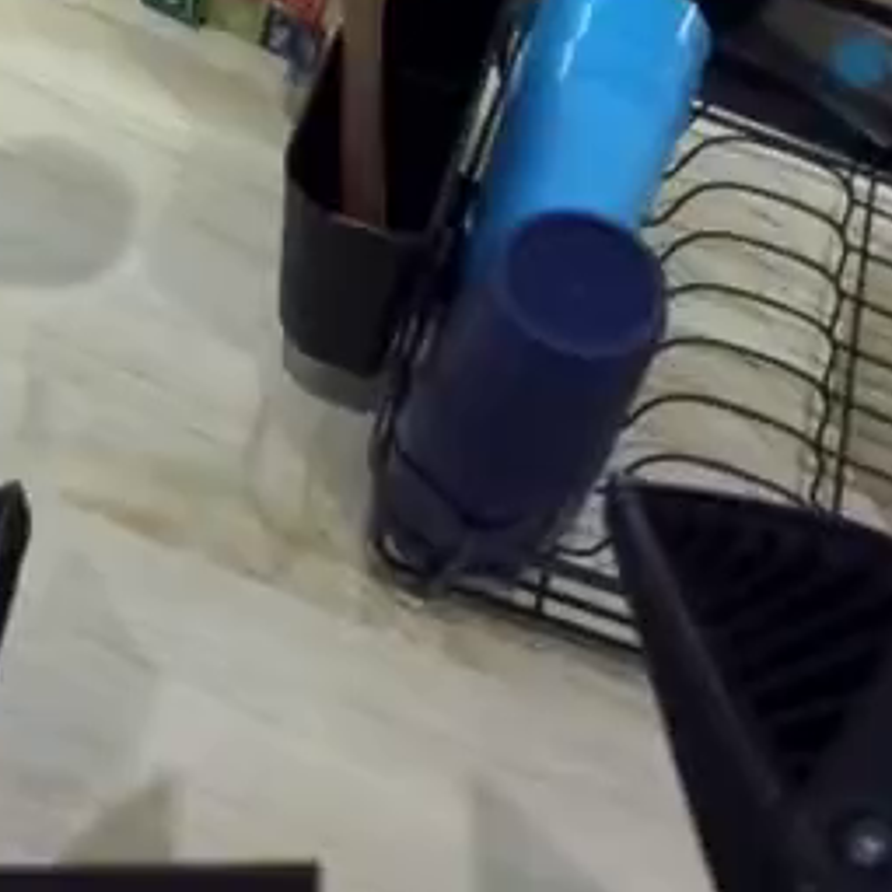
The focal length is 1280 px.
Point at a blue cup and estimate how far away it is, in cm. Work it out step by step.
Location: (613, 54)
Edges: (505, 107), (667, 161)
Apparent span = sqrt((667 - 505)^2 + (161 - 107)^2) = 171 px
Physical span ≈ 6.9 cm
Distance = focal length * physical span / apparent span = 1280 * 6.9 / 171 = 51.6 cm
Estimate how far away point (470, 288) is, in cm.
37.8
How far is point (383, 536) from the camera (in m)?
0.48
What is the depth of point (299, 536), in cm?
48.6
